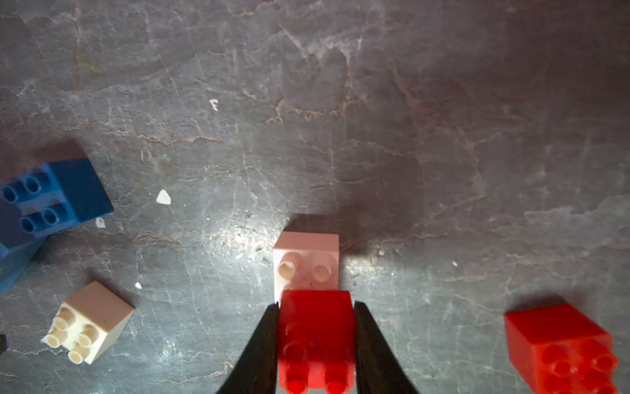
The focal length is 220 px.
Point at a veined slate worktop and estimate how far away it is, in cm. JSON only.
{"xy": [409, 102], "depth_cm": 10.2}
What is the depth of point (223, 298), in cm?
14.0
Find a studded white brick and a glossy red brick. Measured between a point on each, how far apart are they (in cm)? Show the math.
Studded white brick: at (307, 260), depth: about 10.4 cm
Glossy red brick: at (315, 330), depth: about 8.6 cm
Gap across the image: about 2.1 cm
Depth gap = 10.4 - 8.6 = 1.8 cm
Distance = sqrt(gap across the image^2 + depth gap^2) = sqrt(2.1^2 + 1.8^2) = 2.8 cm
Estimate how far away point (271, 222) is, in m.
0.12
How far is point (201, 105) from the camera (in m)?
0.11
